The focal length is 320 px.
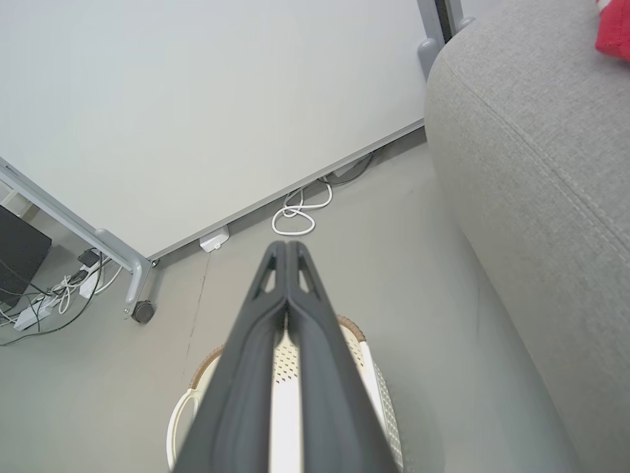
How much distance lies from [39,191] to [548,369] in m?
1.050

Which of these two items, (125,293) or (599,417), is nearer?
(599,417)

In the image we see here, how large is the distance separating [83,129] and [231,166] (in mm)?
337

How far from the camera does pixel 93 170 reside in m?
0.733

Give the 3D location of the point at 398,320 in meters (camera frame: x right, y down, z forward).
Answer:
(0.141, 0.146, 0.563)

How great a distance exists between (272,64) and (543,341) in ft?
2.046

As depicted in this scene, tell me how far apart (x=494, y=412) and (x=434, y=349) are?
110 mm

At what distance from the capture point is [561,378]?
246mm

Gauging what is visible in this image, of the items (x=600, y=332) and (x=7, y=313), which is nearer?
(x=600, y=332)

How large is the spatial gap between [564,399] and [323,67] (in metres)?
0.635

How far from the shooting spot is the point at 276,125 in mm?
717

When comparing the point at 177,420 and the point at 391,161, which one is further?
the point at 391,161

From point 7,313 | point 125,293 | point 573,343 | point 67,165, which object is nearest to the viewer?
point 573,343

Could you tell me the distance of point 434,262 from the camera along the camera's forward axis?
23.71 inches

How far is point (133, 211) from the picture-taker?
834 mm

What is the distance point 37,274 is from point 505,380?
2229 mm

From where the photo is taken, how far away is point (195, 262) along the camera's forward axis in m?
0.962

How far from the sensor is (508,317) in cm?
49.0

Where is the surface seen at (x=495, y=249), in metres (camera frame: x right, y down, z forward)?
(0.170, 0.012, 0.314)

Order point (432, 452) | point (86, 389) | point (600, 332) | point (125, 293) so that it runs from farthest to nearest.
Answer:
point (125, 293)
point (86, 389)
point (432, 452)
point (600, 332)

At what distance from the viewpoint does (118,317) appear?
38.07 inches

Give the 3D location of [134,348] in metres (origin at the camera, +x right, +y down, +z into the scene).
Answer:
(-0.499, 0.310, 0.837)

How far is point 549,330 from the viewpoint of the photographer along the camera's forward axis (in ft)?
0.791
